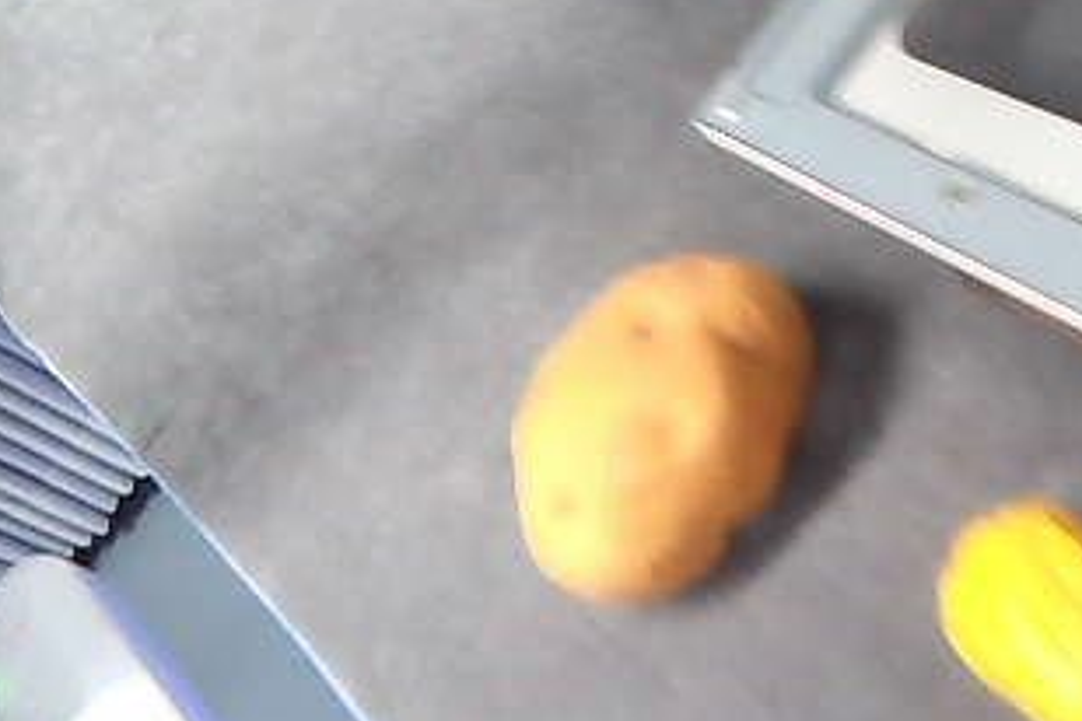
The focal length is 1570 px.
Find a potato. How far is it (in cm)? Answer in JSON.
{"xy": [663, 421], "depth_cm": 36.9}
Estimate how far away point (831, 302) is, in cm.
41.8
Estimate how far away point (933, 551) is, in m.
0.373
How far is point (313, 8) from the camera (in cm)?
60.1
